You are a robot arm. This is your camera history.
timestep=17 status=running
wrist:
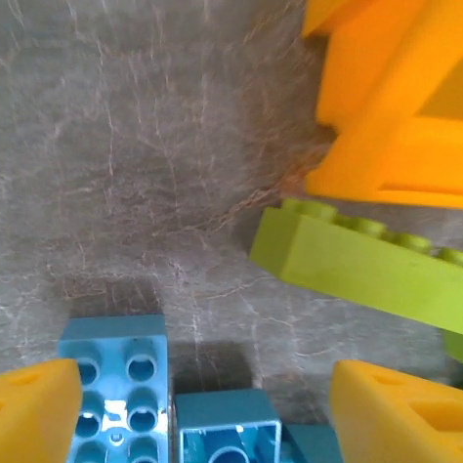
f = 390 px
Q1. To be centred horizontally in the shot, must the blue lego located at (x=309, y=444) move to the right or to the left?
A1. Left.

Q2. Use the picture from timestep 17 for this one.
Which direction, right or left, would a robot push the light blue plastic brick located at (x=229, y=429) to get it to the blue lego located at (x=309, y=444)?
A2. Right.

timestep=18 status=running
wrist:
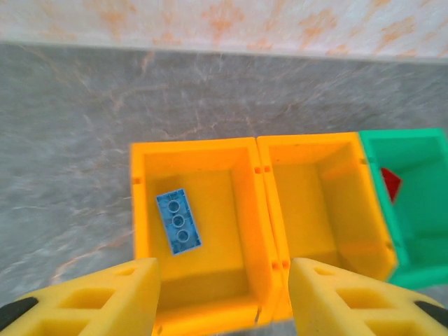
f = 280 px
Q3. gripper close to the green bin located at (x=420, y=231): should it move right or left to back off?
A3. Left.

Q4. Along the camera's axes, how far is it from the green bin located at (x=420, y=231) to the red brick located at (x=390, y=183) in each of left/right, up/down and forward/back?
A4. 39 mm left / 63 mm up / 0 mm back.

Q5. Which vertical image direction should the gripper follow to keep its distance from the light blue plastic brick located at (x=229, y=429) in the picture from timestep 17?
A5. Up.

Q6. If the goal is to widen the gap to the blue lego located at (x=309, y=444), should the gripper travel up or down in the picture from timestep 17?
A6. Up.

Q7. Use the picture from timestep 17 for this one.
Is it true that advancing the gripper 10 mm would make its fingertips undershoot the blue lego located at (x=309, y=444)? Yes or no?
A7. Yes.

